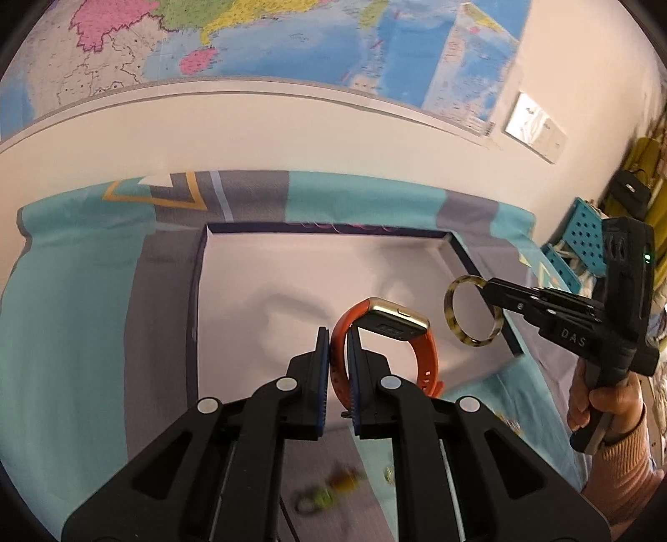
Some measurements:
Q1. What's the camera depth reading for the surface at (325, 315)? (in cm) Digits only.
A1. 22.0

Q2. Which one is farther, camera-wise: the surface at (377, 458) or the surface at (443, 217)?
A2. surface at (443, 217)

Q3. How far away does the surface at (303, 117) sit from the point where this was shot? (in cm) Digits only.
A3. 25.4

Q4. Hey, which is nearer the camera, the surface at (131, 266) or the surface at (401, 417)?
A4. surface at (401, 417)

